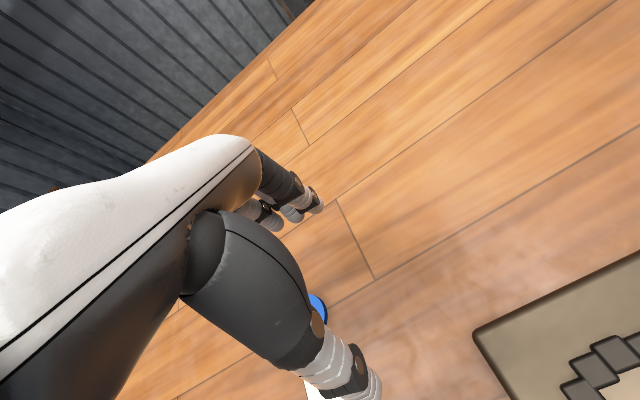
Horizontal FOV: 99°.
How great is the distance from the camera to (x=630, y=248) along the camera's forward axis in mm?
229

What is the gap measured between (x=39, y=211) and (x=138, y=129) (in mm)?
3161

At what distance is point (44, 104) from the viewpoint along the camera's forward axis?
7.446ft

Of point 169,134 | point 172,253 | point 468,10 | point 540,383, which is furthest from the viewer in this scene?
point 169,134

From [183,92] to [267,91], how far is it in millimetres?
2269

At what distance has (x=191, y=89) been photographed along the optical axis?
254.3 cm

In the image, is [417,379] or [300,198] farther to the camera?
[417,379]

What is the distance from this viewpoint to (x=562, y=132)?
0.293m

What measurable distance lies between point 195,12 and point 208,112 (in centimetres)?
188.6

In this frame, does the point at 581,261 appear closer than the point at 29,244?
No

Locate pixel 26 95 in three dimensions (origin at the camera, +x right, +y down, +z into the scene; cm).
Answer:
(-234.1, -83.3, 218.9)

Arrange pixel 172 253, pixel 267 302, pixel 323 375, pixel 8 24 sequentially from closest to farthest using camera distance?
pixel 172 253, pixel 267 302, pixel 323 375, pixel 8 24

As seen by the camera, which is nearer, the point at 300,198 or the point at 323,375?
the point at 323,375

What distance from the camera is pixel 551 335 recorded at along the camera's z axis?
220mm

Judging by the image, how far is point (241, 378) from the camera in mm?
380

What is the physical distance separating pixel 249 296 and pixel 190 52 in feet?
9.150

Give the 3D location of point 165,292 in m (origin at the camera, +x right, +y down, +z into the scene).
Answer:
(-0.046, 0.027, 0.081)

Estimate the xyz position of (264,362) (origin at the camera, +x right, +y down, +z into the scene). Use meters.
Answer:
(-0.075, 0.219, 0.371)

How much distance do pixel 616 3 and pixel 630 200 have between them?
0.826 ft

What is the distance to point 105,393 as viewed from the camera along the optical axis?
0.068m

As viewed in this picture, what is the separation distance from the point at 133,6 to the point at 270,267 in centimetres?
274.3

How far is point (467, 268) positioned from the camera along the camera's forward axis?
28.7 centimetres

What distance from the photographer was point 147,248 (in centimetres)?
7.8
